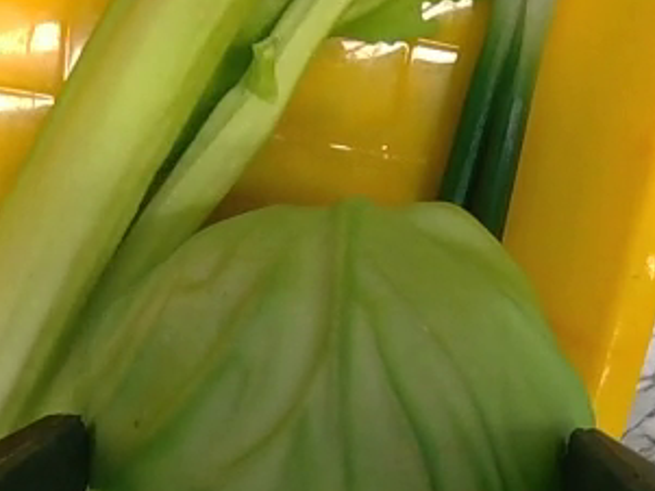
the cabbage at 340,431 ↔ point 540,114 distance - 11 centimeters
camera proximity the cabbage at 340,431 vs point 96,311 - the cabbage at 340,431
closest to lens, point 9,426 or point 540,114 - point 9,426
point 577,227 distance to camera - 18 centimeters
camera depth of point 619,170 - 17 centimeters
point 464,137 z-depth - 21 centimeters
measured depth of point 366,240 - 14 centimeters
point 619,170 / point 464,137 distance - 5 centimeters
